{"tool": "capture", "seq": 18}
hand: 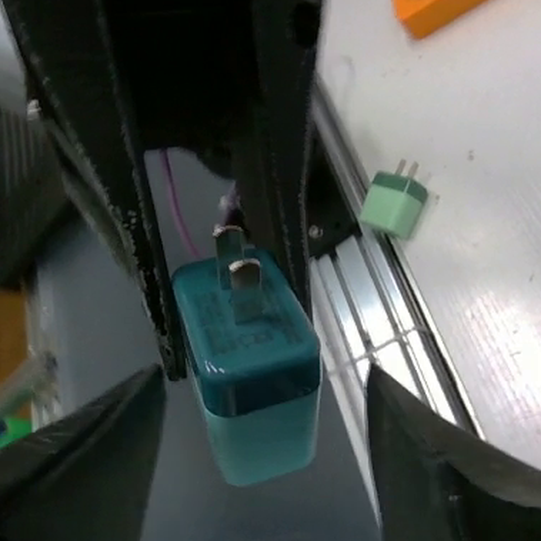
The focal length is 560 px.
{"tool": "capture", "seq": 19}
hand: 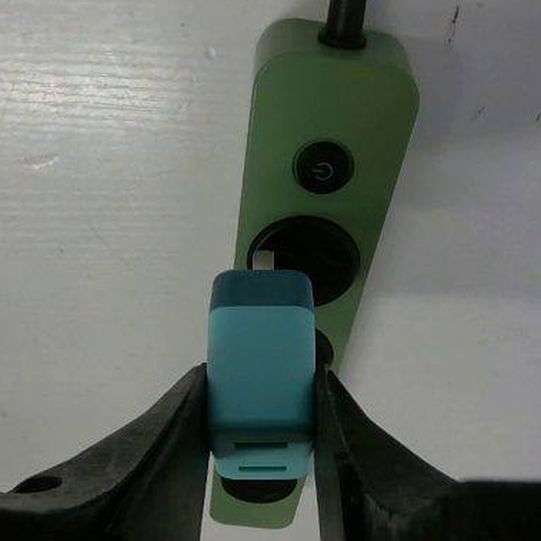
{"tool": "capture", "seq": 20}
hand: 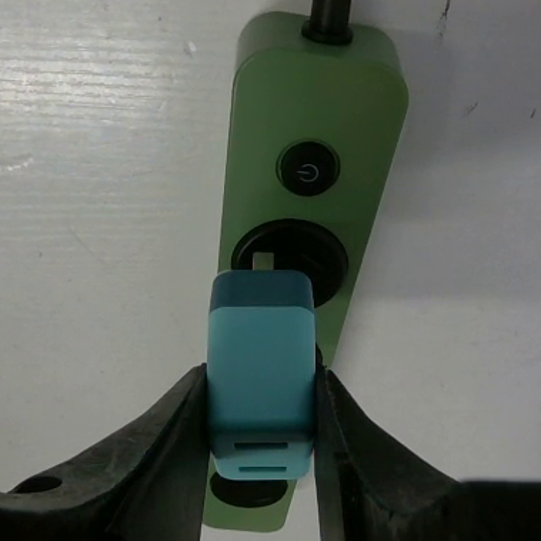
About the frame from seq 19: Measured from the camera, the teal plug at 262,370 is 0.134 m away.
